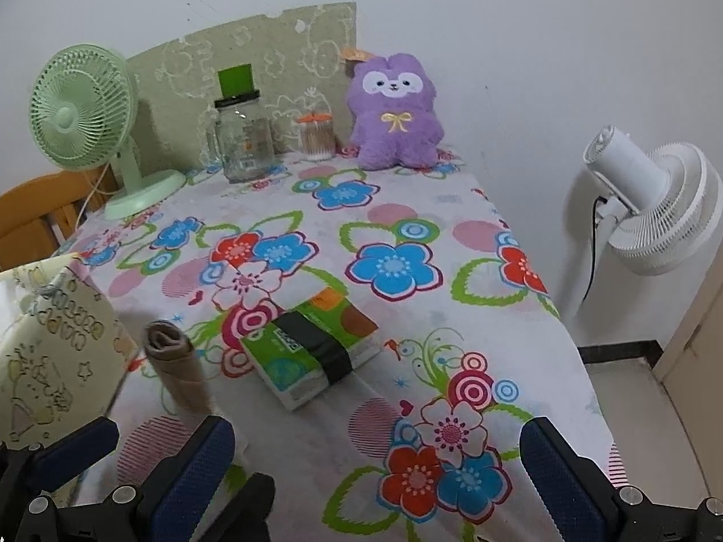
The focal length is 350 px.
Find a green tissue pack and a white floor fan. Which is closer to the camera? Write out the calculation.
Green tissue pack: at (311, 352), depth: about 19.6 cm
White floor fan: at (653, 204), depth: about 44.4 cm
Comparison: 19.6 < 44.4
Answer: green tissue pack
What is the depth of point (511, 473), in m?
0.160
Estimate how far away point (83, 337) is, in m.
0.171
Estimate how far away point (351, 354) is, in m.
0.205
